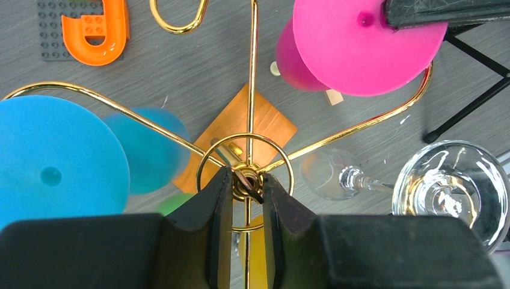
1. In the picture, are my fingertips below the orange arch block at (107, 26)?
yes
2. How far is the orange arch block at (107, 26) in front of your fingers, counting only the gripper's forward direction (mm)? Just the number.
333
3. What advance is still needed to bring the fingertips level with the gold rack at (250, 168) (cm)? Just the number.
0.8
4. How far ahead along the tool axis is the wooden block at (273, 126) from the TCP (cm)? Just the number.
23.5
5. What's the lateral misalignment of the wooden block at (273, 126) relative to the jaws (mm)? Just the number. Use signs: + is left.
-36
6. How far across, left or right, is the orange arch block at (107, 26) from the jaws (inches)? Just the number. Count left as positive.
9.2
